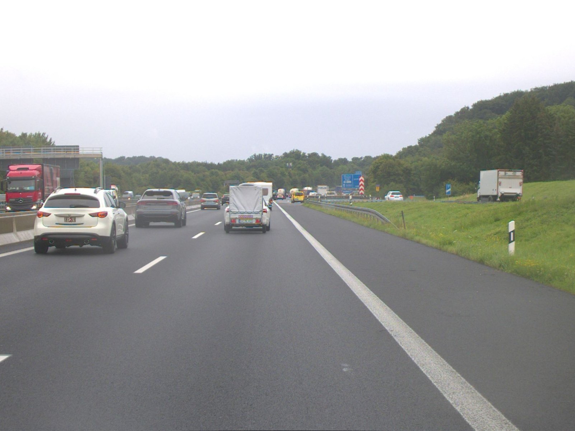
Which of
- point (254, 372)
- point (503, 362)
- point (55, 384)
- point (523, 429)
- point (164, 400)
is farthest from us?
point (503, 362)

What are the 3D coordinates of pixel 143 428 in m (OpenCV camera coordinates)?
(-0.92, 1.37, 7.93)

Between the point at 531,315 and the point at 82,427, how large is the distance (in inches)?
343

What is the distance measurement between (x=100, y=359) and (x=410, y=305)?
6.55 metres

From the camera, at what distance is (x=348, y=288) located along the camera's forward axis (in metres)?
19.3

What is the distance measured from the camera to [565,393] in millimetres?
9512

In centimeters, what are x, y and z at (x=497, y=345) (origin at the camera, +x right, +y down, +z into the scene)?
(216, 133, 1267)

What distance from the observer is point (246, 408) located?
882cm

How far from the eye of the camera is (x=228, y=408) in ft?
28.9

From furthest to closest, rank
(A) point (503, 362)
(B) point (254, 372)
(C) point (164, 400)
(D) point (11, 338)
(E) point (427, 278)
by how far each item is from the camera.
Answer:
(E) point (427, 278)
(D) point (11, 338)
(A) point (503, 362)
(B) point (254, 372)
(C) point (164, 400)

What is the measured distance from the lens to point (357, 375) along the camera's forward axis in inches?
410

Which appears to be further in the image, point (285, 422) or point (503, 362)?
point (503, 362)

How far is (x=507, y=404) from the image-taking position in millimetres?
8972

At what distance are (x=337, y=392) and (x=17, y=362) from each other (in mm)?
3090

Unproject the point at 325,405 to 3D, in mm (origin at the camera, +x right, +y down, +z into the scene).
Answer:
(275, 1381, 9011)

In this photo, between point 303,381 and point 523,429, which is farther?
point 303,381

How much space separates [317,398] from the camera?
9.25 metres

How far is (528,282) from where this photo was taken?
69.3 feet

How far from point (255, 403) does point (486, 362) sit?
3.01 m

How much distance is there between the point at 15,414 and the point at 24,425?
50cm

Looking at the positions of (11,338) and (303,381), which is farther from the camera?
(11,338)

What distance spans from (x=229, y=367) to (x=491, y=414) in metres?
2.86

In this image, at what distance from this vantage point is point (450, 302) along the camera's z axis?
1740 centimetres
